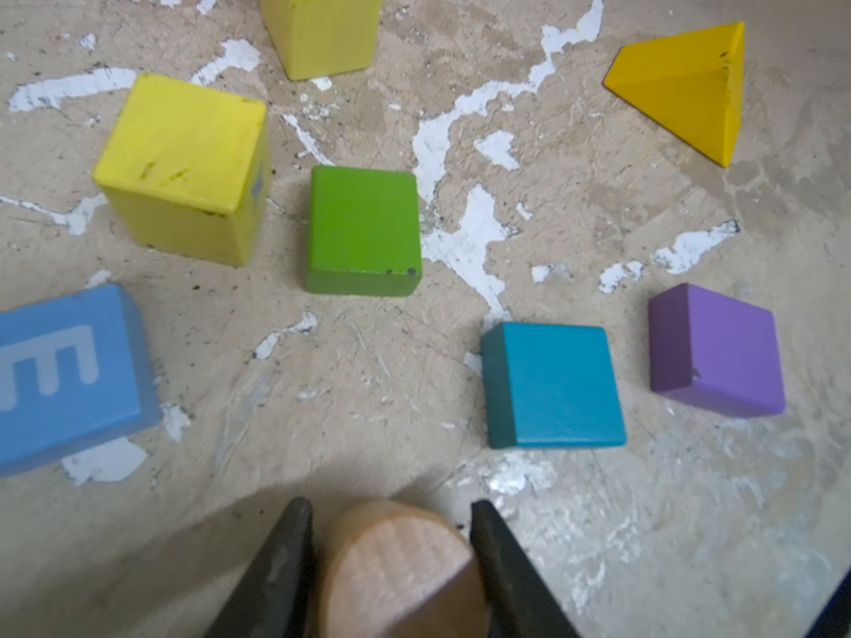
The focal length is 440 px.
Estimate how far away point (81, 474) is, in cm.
9.5
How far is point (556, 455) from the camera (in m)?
0.12
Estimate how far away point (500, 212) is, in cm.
14.4
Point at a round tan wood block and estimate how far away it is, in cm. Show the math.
Location: (402, 602)
Endpoints: (321, 586), (482, 586)
Span in the image = 482 - 321 = 161 px
Real span ≈ 2.7 cm
Distance from the camera = focal length × real span / span in the image = 440 × 2.7 / 161 = 7.4 cm
